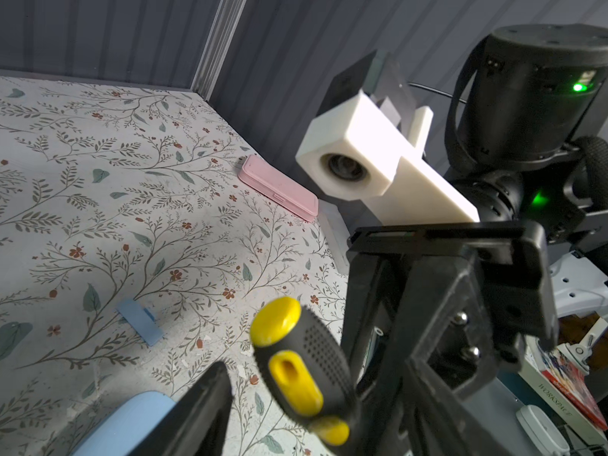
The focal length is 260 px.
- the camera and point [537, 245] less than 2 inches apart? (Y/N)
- N.
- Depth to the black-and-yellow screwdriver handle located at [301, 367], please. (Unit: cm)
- 6.8 centimetres.
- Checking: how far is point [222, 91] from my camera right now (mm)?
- 733 millimetres.
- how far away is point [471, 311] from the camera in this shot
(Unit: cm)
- 10.2 centimetres.
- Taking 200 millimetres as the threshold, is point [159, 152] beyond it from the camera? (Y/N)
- Y.
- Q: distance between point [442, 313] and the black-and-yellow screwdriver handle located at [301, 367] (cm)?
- 6.0 centimetres.
